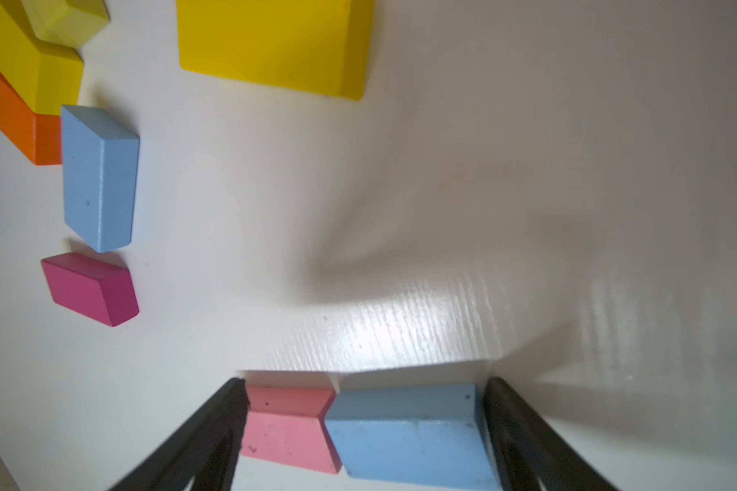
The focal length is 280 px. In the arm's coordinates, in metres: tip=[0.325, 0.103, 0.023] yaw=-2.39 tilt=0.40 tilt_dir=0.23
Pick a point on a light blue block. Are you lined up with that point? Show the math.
Light blue block: pixel (409, 441)
Going straight down, the gripper lands at: (378, 366)
Offset right in the image ≈ 0.017 m
Offset up in the image ≈ -0.016 m
Image right, in the arm's axes = (cos(yaw), sin(yaw)) = (cos(-2.39), sin(-2.39)) = (-0.731, -0.683)
Image up, in the arm's axes = (-sin(yaw), cos(yaw)) = (0.683, -0.731)
Move = offset right × image right + offset up × image up = 0.017 × (-0.731, -0.683) + (-0.016) × (0.683, -0.731) = (-0.023, 0.000) m
New position = tip + move = (0.325, 0.103) + (-0.023, 0.000) = (0.302, 0.103) m
Length of the move = √((-0.023)² + 0.000²) = 0.023 m
Lined up (within 0.02 m)? 0.023 ≥ 0.02, so no
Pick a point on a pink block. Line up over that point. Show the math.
Pink block: pixel (289, 434)
Going straight down, the gripper lands at: (378, 366)
Offset right in the image ≈ -0.034 m
Offset up in the image ≈ -0.031 m
Image right, in the arm's axes = (cos(yaw), sin(yaw)) = (cos(-2.39), sin(-2.39)) = (-0.731, -0.683)
Image up, in the arm's axes = (-sin(yaw), cos(yaw)) = (0.683, -0.731)
Move = offset right × image right + offset up × image up = -0.034 × (-0.731, -0.683) + (-0.031) × (0.683, -0.731) = (0.004, 0.046) m
New position = tip + move = (0.325, 0.103) + (0.004, 0.046) = (0.329, 0.149) m
Length of the move = √(0.004² + 0.046²) = 0.046 m
Already lined up (within 0.02 m)? 0.046 ≥ 0.02, so no
